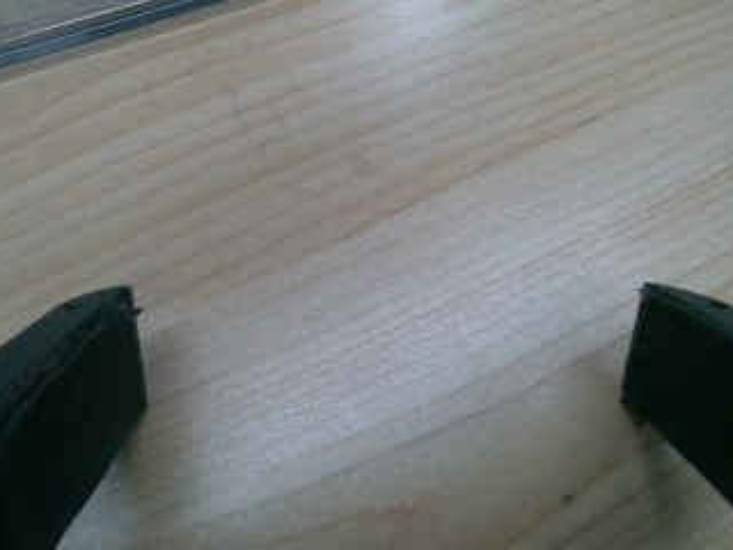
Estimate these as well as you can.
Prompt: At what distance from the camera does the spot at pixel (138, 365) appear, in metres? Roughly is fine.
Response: 0.08 m.

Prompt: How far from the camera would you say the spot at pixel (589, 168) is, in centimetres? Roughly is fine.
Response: 13 cm.

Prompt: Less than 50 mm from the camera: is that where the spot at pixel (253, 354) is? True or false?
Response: False.

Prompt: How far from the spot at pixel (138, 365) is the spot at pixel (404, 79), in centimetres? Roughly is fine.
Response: 10 cm.

